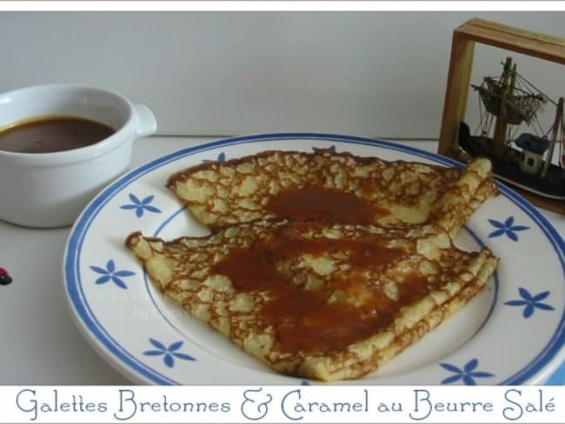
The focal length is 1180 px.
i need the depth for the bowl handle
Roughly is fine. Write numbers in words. Twenty-eight inches
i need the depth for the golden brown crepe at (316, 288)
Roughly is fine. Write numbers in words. Twenty-four inches
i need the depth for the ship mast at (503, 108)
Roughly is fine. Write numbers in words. Twenty-eight inches
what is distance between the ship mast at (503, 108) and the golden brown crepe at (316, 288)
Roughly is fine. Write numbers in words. Eight inches
